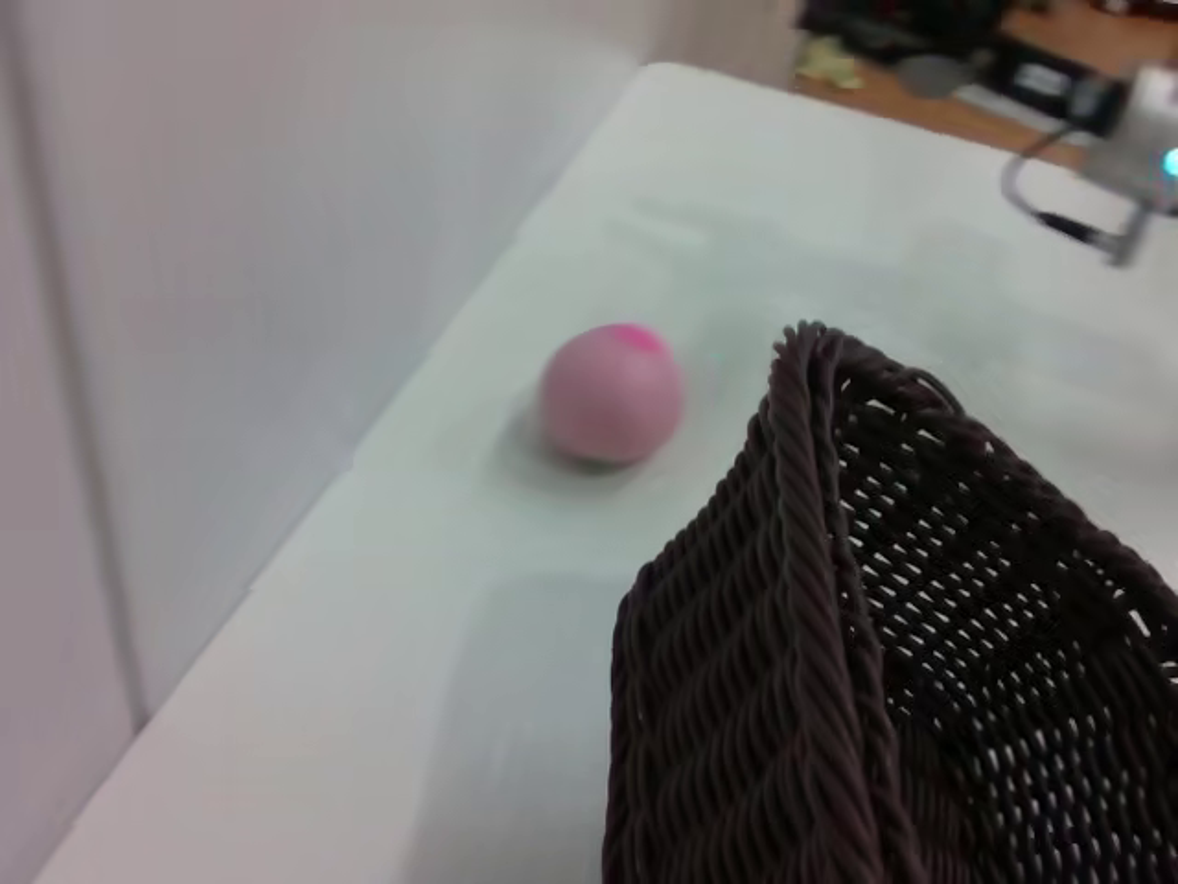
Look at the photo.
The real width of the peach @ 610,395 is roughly 7 cm.
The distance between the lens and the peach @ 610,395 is 48 cm.
